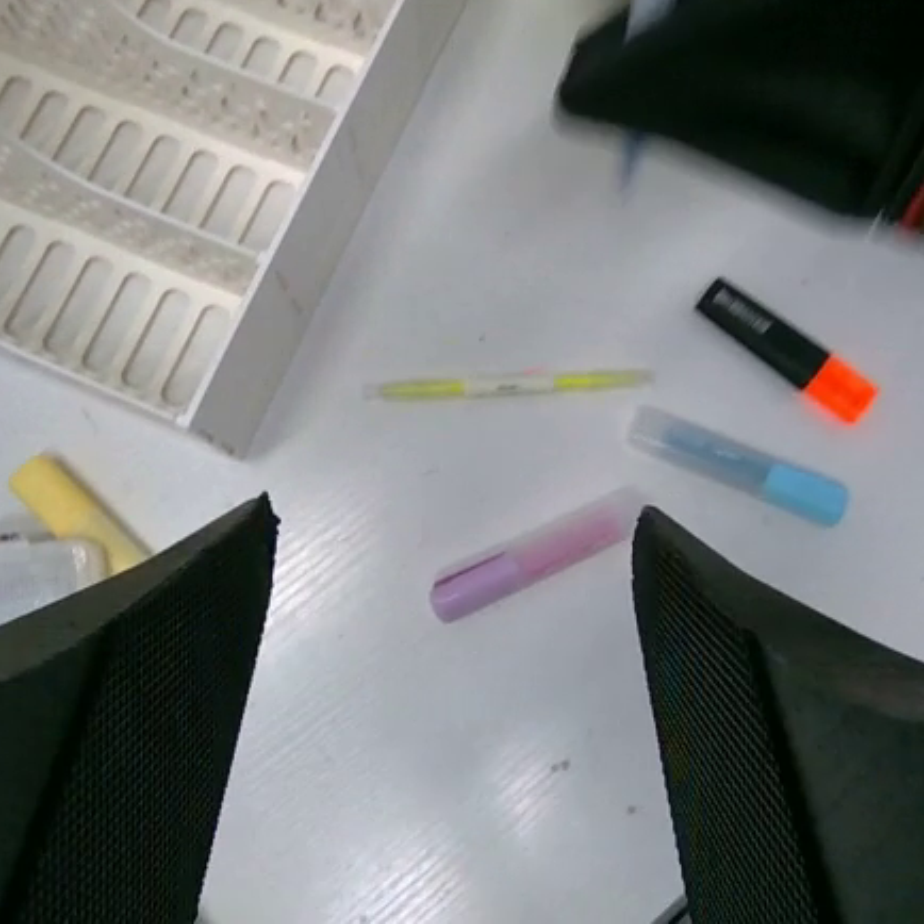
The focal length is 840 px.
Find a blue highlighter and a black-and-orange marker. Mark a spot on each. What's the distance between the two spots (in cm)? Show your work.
Blue highlighter: at (737, 465), depth: about 43.3 cm
Black-and-orange marker: at (784, 350), depth: about 44.4 cm
Gap across the image: about 6.7 cm
Depth gap = 44.4 - 43.3 = 1.1 cm
Distance = sqrt(gap across the image^2 + depth gap^2) = sqrt(6.7^2 + 1.1^2) = 6.8 cm
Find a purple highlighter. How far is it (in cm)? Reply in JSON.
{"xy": [529, 554], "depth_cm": 41.7}
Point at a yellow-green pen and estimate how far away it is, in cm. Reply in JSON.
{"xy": [507, 386], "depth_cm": 44.9}
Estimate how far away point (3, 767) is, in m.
0.066
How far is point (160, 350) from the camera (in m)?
0.443
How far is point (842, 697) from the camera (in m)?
0.067
